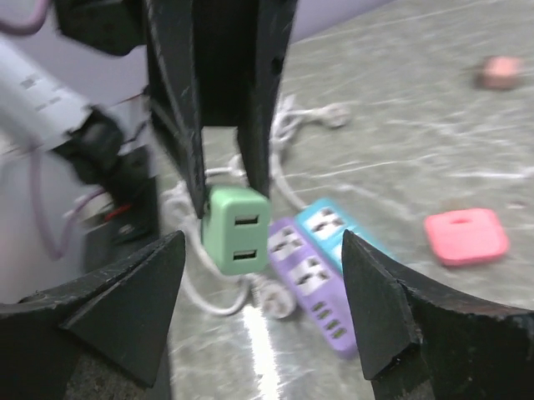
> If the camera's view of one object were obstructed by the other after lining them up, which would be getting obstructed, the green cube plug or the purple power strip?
the purple power strip
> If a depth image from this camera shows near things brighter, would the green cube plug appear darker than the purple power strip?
no
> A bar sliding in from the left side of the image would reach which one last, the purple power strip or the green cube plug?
the purple power strip
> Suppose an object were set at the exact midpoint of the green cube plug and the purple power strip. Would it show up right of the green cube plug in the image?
yes
